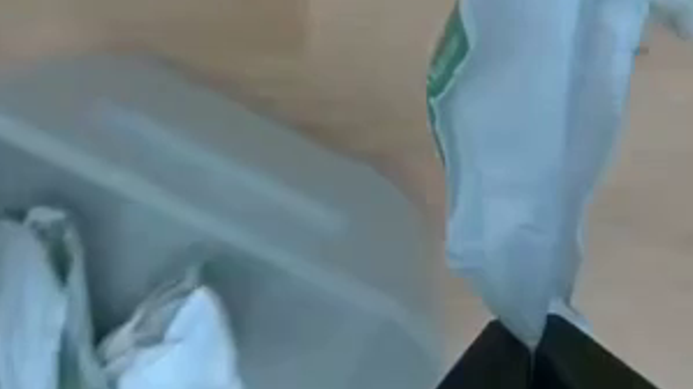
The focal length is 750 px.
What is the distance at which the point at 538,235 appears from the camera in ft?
0.315

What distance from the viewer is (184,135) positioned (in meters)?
0.184

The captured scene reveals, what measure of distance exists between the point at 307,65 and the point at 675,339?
0.486ft

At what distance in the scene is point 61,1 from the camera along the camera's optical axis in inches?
8.73

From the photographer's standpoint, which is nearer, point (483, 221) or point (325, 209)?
point (483, 221)

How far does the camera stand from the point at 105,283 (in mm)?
254

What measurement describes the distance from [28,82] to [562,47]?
126 mm

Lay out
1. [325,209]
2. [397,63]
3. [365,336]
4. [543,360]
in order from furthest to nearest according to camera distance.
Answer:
[365,336]
[397,63]
[325,209]
[543,360]

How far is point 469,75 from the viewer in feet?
0.302

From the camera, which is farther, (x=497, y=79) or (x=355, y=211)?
(x=355, y=211)

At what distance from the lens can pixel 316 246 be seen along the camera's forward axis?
162 millimetres

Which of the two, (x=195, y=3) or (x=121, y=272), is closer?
(x=195, y=3)

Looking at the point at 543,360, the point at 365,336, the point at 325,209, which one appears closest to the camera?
the point at 543,360

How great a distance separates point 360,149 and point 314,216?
0.053 m

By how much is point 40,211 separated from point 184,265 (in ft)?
0.146

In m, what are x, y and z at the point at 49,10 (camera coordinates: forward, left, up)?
(0.224, 0.082, 0.051)

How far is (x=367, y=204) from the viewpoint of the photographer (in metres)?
0.208

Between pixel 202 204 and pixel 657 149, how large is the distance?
5.26 inches

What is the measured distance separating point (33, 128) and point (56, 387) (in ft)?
0.435

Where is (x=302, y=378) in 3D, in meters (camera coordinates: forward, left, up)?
(0.260, 0.014, -0.063)

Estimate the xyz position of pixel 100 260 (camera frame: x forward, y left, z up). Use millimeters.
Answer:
(251, 77, -21)

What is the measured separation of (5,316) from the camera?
25.7cm

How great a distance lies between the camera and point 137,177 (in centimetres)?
15.5
